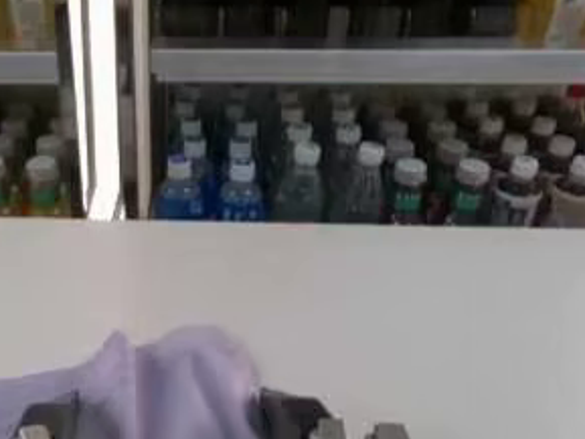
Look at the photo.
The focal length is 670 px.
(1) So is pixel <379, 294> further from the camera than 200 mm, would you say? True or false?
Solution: True
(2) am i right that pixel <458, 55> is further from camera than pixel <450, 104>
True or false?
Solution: False
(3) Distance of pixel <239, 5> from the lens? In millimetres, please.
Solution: 805 mm
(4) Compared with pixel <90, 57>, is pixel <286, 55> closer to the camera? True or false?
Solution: False
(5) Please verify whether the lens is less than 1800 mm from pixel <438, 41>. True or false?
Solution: True
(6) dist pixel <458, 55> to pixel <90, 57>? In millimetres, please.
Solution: 423 mm
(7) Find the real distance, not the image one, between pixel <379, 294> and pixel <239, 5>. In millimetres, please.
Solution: 592 mm
